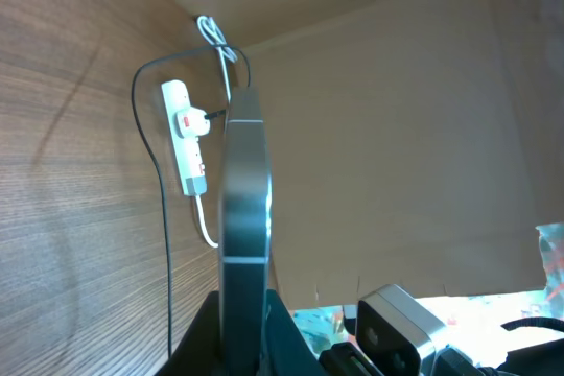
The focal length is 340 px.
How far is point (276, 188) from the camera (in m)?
0.98
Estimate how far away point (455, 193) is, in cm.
84.5
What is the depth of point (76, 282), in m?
0.36
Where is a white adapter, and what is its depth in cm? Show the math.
Pixel: (187, 121)
Edge pixels: (180, 82), (203, 192)
Span in pixels = sqrt((203 - 180)^2 + (192 - 82)^2) = 112 px
Physical span ≈ 20.0 cm
Depth = focal length * physical span / span in pixels = 340 * 20.0 / 112 = 60.7 cm
